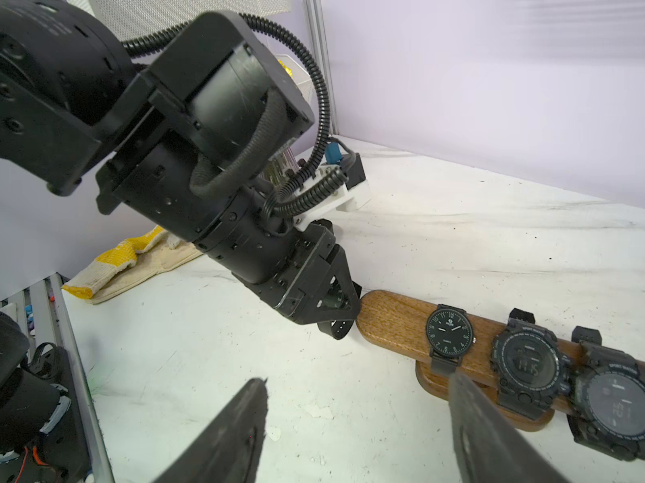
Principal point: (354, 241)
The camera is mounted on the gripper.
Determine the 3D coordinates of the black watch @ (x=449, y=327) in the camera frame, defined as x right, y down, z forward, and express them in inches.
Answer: (3.3, 3.0, 9.4)
